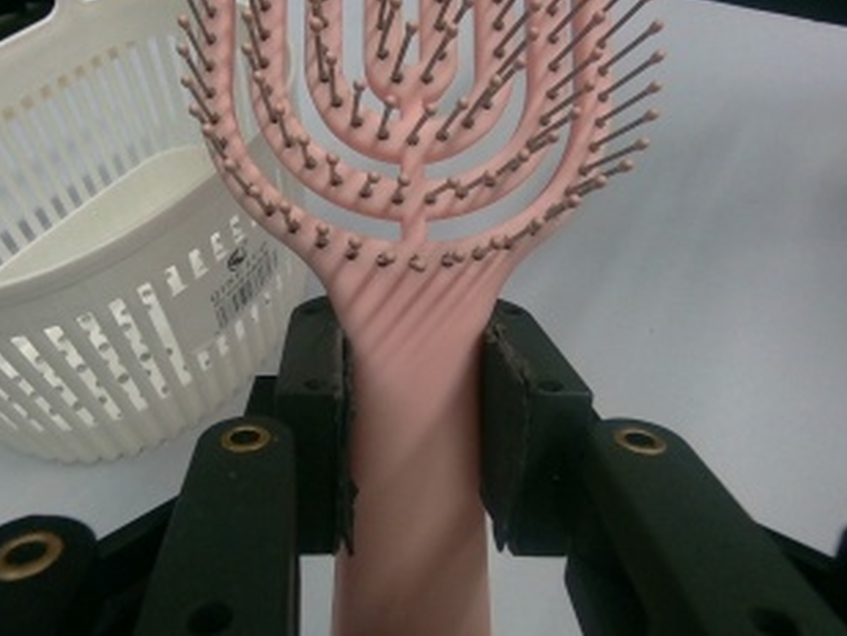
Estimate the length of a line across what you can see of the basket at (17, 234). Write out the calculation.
Real size ≈ 14.9 cm
Opposite edges: (38, 26), (38, 453)
Size in the image = 453 − 26 = 427 px
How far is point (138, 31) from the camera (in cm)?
23.4
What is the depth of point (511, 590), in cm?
18.6
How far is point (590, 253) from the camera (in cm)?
27.4
